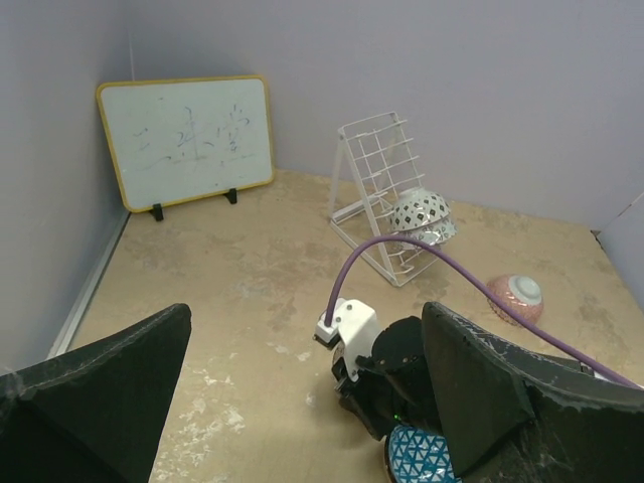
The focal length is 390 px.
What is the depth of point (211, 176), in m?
0.750
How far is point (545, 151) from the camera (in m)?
0.883
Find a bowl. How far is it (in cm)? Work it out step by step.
Location: (419, 206)
Endpoints: (389, 216), (444, 199)
Size in the image = √((444 − 389)² + (216 − 199)²) = 58 px
Real size ≈ 10.1 cm
Distance from the camera = focal length × real size / size in the image = 390 × 10.1 / 58 = 67.9 cm
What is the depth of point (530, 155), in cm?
88.9
